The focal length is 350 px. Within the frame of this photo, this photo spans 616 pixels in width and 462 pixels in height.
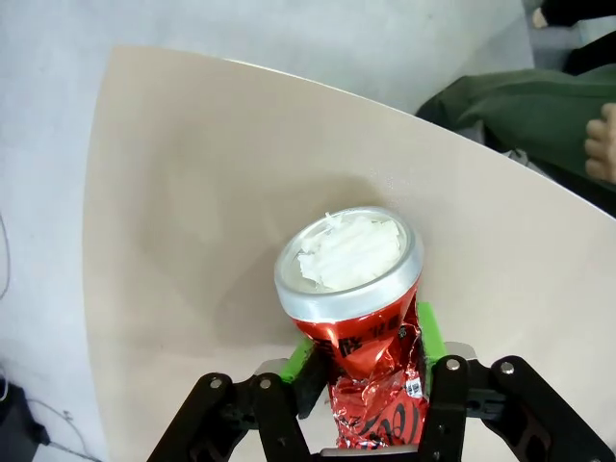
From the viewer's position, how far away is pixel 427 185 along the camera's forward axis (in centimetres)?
13.8

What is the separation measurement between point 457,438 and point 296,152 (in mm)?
106

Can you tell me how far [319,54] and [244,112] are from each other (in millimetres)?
914

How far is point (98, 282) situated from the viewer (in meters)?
0.14

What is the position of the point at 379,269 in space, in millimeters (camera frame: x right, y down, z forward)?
(23, 11, 110)

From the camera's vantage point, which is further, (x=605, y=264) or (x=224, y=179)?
(x=605, y=264)

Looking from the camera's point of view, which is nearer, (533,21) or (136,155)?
(136,155)

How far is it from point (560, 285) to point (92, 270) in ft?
0.83

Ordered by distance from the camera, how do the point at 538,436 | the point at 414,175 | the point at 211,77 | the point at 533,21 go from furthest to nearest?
the point at 533,21, the point at 414,175, the point at 211,77, the point at 538,436

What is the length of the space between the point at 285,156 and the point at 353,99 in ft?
0.11

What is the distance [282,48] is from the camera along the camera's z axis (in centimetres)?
88.1

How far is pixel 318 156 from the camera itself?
0.13 m

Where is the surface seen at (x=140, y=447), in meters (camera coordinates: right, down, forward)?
(-0.113, 0.142, 0.185)

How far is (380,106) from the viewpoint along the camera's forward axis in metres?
0.13

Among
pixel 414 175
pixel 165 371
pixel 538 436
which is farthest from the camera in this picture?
pixel 165 371

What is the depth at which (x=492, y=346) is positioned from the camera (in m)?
0.18

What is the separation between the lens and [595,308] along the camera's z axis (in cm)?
18.6

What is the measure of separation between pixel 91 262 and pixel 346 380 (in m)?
0.12

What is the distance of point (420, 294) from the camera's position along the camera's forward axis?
0.16 metres

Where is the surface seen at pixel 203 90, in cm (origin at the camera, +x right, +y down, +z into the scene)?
(-3.8, -5.3, 11.5)

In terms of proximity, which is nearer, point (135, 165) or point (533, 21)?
point (135, 165)

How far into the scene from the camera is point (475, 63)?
37.10 inches

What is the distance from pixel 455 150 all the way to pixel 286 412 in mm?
118
